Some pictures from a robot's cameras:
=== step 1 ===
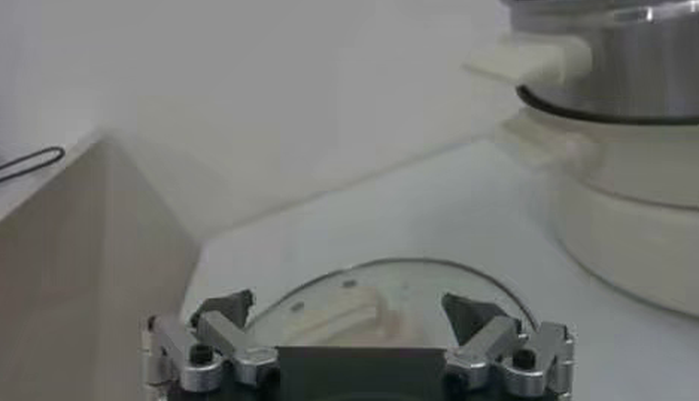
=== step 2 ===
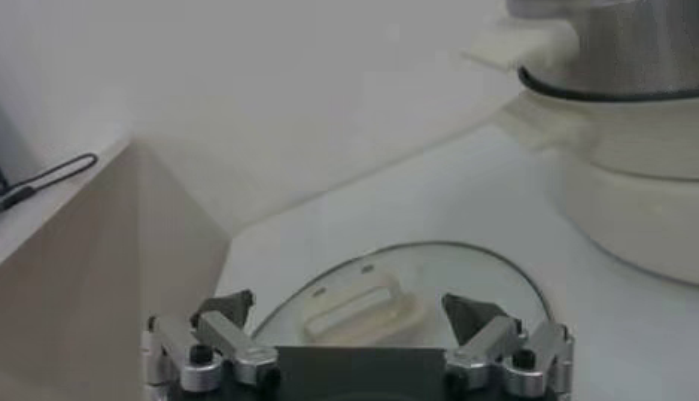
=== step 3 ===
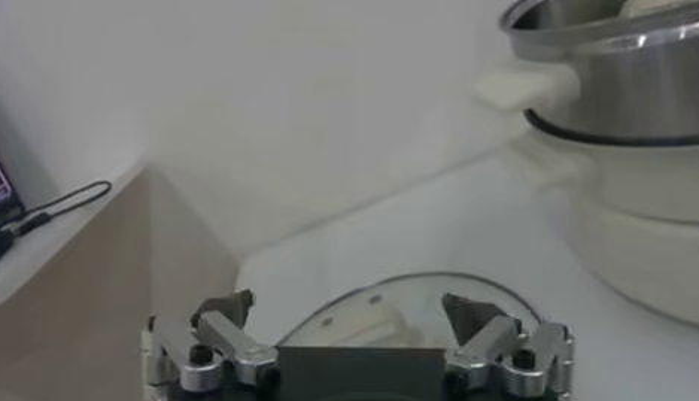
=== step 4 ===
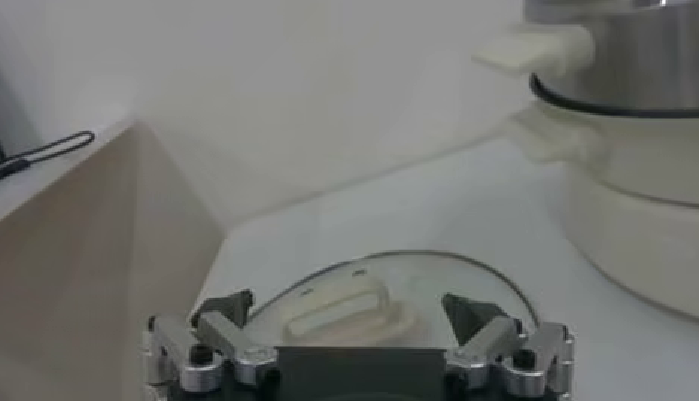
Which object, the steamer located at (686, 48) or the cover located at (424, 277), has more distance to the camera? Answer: The cover.
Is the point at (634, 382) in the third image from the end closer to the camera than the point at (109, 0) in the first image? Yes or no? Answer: Yes.
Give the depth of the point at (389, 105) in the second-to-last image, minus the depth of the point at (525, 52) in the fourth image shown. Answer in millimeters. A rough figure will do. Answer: 376 mm.
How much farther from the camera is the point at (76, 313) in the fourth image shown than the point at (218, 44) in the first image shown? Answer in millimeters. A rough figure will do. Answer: 200 mm.
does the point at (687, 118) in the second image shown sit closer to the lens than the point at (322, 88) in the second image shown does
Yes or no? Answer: Yes.
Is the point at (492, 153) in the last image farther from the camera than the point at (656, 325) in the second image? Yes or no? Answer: Yes.
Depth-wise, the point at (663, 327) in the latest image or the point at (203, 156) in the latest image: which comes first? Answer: The point at (663, 327) in the latest image.
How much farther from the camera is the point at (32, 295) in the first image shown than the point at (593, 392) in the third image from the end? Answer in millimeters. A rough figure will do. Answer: 411 mm.
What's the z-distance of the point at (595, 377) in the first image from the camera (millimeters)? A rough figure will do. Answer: 322 mm.
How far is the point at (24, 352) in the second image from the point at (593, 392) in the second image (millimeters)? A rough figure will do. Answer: 883 mm.
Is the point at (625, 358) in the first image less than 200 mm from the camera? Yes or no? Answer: No.
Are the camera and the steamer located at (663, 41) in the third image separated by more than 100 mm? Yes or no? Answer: Yes.
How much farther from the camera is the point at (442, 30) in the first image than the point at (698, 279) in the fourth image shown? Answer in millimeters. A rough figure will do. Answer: 315 mm.
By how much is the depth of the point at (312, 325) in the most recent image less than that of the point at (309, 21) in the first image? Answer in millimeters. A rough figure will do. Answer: 247 mm.
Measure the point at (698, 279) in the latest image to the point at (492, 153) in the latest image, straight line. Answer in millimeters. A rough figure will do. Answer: 342 mm.
